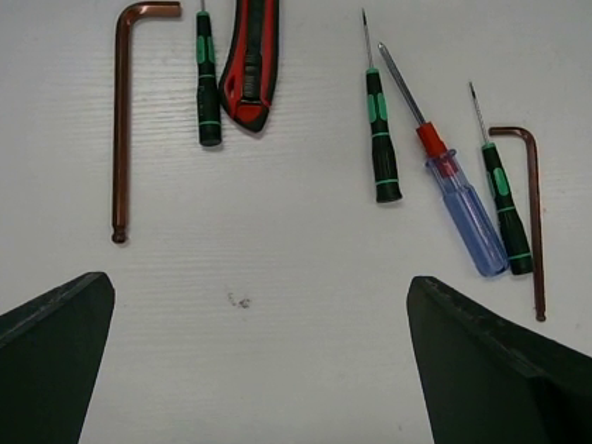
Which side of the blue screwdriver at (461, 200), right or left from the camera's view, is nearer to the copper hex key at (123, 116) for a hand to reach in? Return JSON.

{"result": "left"}

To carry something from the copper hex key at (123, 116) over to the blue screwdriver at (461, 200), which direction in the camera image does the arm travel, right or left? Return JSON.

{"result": "right"}

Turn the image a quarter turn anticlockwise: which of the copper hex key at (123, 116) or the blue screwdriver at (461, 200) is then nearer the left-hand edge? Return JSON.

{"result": "the copper hex key"}

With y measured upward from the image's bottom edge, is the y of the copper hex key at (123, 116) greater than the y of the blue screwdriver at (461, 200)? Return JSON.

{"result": "yes"}

